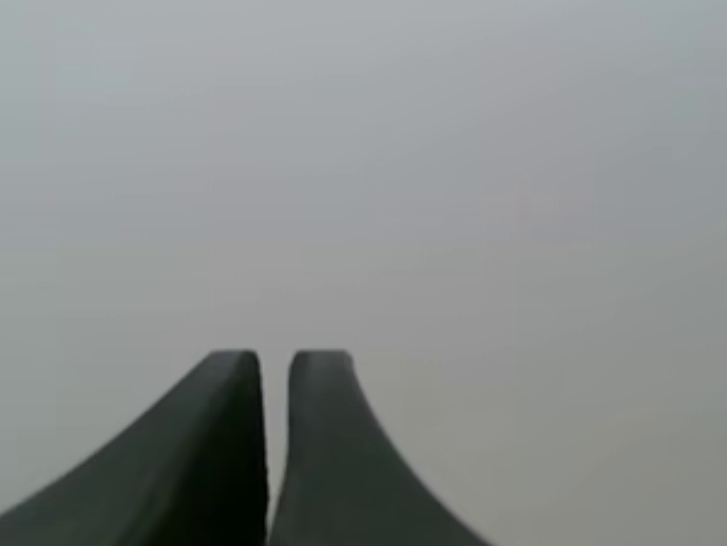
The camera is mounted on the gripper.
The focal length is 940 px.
depth at the spot at [504, 92]: 0.436 m
depth of the spot at [39, 313]: 0.460 m
the spot at [357, 280] depth (from camera): 0.447 m
the spot at [720, 436] depth from viewpoint: 0.442 m
